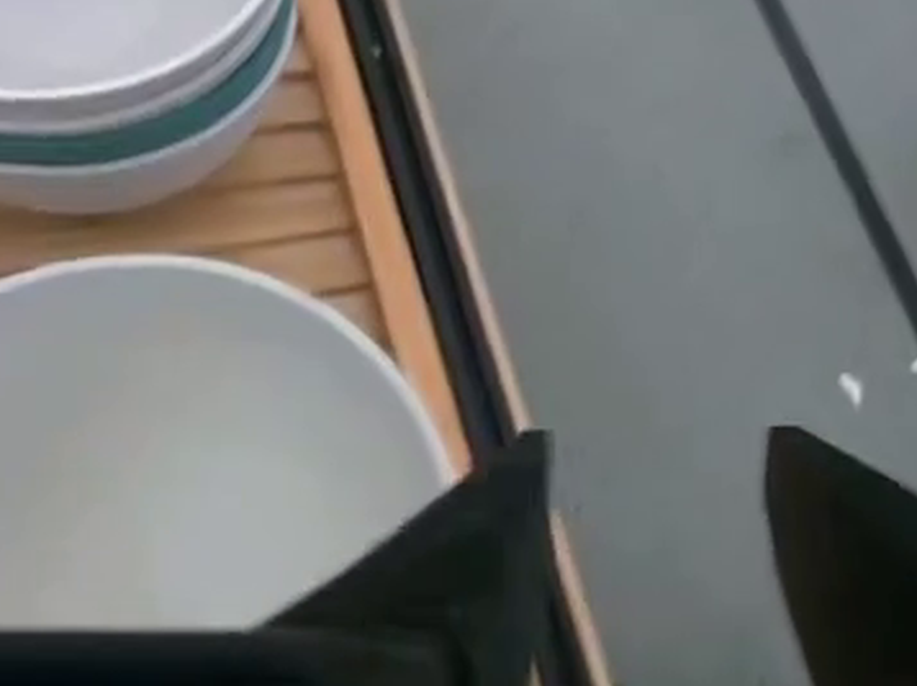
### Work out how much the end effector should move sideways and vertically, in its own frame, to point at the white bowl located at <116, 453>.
12.9cm to the left / 5.2cm down

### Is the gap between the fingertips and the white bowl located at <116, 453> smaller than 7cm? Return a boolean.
false

